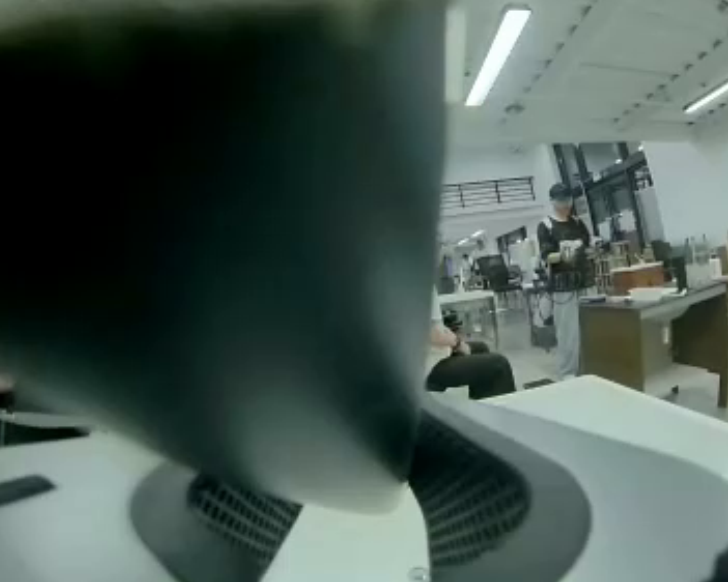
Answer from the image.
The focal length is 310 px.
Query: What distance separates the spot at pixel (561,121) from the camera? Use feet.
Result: 11.6
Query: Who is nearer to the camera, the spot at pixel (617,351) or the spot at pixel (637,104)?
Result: spot at pixel (617,351)
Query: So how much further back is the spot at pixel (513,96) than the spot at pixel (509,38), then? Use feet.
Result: 4.4
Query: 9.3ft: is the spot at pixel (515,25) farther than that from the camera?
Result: no
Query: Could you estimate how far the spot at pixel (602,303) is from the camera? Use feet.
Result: 4.9
